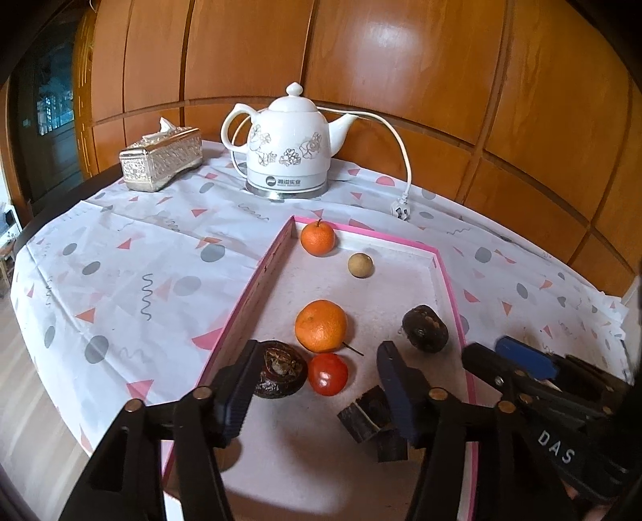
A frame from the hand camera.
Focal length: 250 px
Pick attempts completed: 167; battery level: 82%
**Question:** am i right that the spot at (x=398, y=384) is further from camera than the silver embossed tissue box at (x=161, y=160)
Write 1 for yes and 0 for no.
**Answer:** 0

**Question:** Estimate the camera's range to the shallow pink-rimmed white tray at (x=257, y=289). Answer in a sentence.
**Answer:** I'd estimate 21.5 centimeters.

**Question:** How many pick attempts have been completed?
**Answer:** 167 pick attempts have been completed.

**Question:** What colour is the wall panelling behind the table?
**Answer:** The panelling is a warm orange-brown.

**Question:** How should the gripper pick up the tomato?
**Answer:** Close on it slowly and gently around its sides so the soft skin doesn't split.

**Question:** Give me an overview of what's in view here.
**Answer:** A table with a patterned cloth holds a tray of fruit and a tomato, along with some dark, wrinkled items. Behind the tray are a kettle with a floral design and an ornate tissue box, in front of a wood-panelled wall. Black gripper arms reach in from the bottom of the photo.

